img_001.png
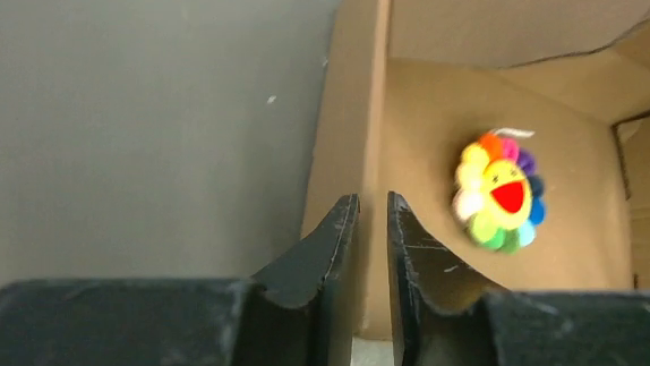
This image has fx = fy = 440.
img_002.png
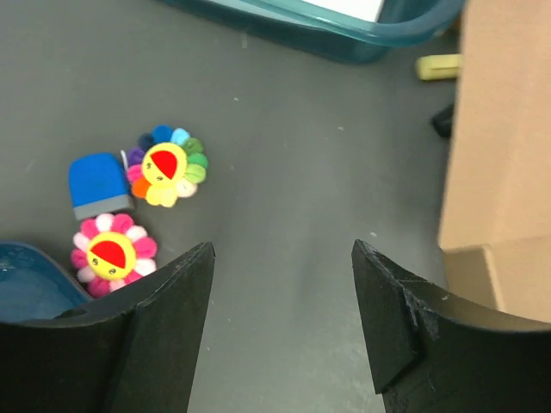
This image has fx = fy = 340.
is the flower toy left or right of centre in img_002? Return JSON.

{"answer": "left"}

